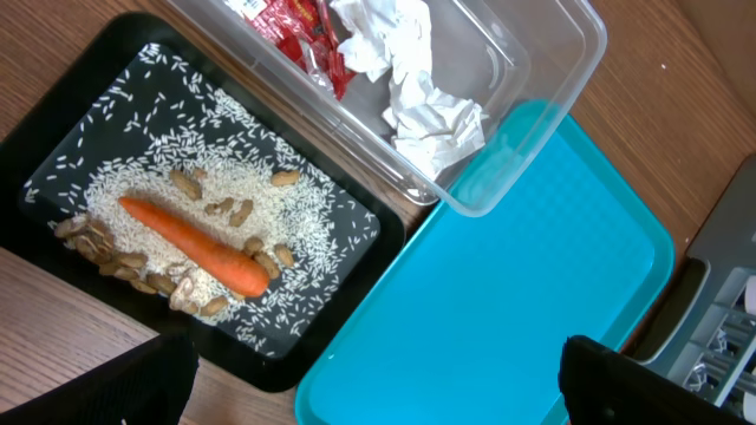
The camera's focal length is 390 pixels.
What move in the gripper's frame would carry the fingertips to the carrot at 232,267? 11.8 cm left / 10.2 cm down / 18.6 cm forward.
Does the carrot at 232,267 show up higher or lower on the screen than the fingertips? Higher.
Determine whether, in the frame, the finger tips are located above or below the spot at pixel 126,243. Below.
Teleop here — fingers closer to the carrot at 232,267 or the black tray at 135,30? The carrot.
